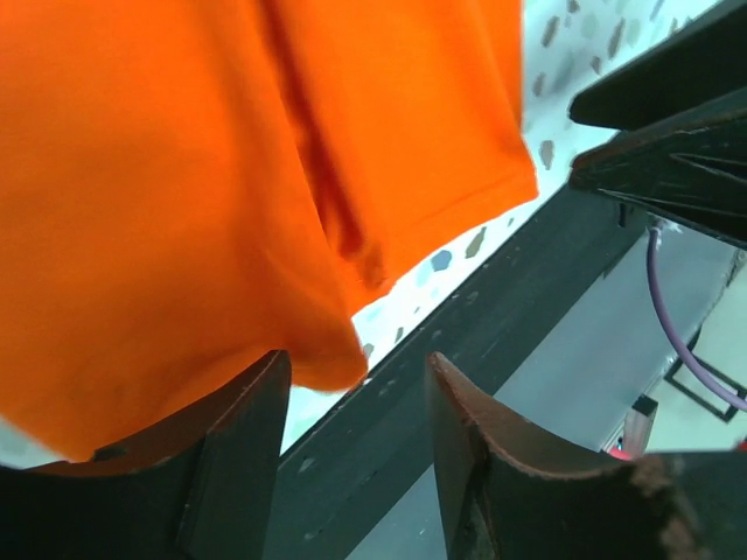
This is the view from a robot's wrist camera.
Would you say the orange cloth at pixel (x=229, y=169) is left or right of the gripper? Left
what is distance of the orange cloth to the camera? Around 5.0 inches
